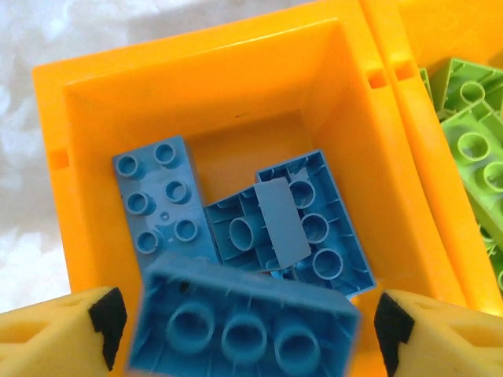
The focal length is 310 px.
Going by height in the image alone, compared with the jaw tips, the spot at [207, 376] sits lower.
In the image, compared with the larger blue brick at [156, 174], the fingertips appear lower.
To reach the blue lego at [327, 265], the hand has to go right.
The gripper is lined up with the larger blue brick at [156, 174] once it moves 4.0 centimetres left and 2.0 centimetres up.
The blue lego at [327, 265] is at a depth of 12.5 centimetres.
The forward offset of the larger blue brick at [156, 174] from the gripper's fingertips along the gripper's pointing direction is 5.3 centimetres.
